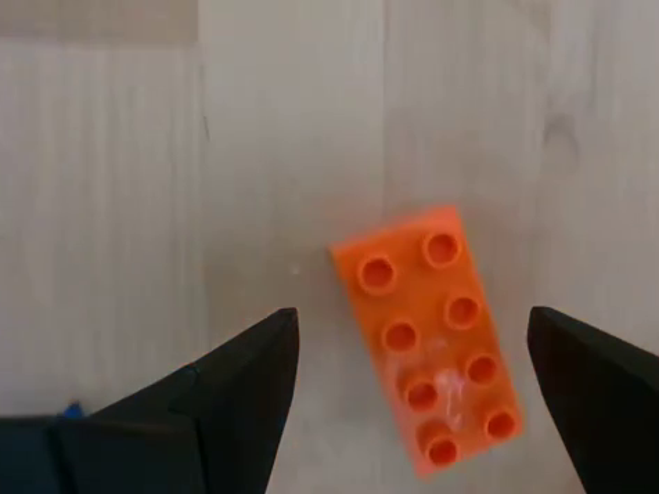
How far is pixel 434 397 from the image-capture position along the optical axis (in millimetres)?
105

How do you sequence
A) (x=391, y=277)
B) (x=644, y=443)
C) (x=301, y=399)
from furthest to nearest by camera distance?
(x=301, y=399) → (x=391, y=277) → (x=644, y=443)

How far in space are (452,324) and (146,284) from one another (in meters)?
0.076

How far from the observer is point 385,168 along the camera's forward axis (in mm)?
119

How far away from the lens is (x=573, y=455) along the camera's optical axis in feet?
0.273

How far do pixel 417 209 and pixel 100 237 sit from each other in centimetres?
8.0

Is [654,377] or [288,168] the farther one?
[288,168]

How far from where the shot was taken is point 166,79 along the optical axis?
111 mm

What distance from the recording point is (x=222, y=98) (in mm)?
113

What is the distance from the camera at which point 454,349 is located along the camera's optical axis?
10.3cm

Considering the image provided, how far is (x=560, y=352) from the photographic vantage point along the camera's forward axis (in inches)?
3.41

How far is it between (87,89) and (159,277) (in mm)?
47

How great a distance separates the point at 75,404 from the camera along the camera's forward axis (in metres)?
0.118

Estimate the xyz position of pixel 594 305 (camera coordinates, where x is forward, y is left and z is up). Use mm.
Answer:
(130, -81, -18)

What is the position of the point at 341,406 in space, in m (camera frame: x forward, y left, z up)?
(0.126, -0.004, -0.045)

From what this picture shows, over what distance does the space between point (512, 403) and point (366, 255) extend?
0.171 ft

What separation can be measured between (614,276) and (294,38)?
114 millimetres

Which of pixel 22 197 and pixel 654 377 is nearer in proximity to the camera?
pixel 654 377

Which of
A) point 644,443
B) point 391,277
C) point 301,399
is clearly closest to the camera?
point 644,443

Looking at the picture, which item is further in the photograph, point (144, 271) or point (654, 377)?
point (144, 271)

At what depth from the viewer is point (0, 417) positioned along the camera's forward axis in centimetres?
11.7

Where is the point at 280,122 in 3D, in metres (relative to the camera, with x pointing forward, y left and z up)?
(0.115, 0.012, 0.031)

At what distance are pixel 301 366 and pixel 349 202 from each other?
0.046 metres
